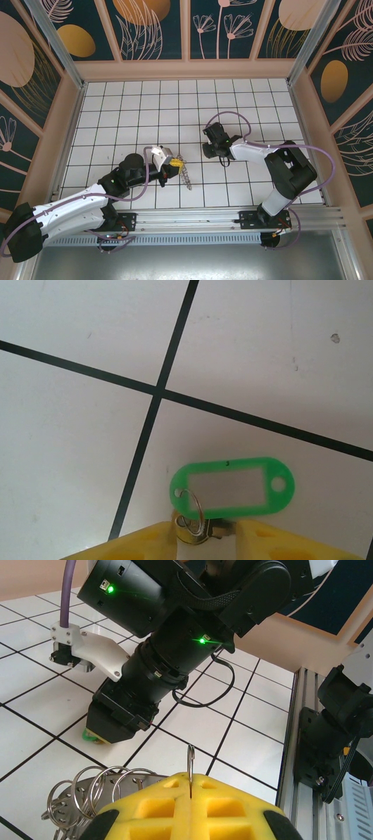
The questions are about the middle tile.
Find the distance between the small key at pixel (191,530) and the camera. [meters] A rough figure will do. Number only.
0.11
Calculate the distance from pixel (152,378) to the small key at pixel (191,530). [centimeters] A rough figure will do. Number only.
6
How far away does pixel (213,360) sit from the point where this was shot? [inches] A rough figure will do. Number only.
5
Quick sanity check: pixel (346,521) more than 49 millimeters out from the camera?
yes
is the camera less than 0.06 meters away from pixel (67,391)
no
